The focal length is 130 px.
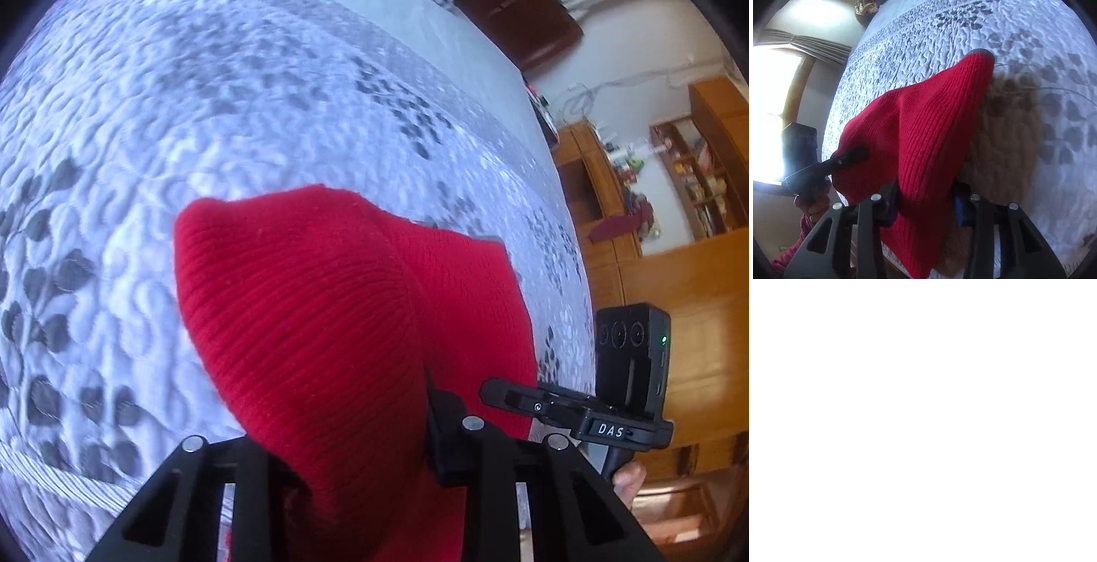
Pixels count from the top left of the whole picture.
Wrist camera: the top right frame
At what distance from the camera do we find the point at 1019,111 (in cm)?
11.6

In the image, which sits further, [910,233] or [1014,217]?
[910,233]

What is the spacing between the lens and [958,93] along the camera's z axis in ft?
0.312

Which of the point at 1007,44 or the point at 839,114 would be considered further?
the point at 839,114

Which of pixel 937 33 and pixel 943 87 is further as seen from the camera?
pixel 937 33

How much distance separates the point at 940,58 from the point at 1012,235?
0.263 m

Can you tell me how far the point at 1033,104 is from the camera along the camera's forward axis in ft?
0.344

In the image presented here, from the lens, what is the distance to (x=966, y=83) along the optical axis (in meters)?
0.095

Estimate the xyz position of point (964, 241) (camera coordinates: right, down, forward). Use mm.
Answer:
(48, 123, 120)

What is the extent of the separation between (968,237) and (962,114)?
139mm

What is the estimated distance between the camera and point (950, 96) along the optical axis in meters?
0.098

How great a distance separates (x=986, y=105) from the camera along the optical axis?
5.60 inches

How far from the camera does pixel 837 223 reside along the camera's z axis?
0.164 feet

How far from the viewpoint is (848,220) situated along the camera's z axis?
0.061 meters

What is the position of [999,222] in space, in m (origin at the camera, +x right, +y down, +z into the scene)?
(0.047, 0.053, 0.063)

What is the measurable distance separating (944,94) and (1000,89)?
0.285ft

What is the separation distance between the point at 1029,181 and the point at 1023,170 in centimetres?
1.4
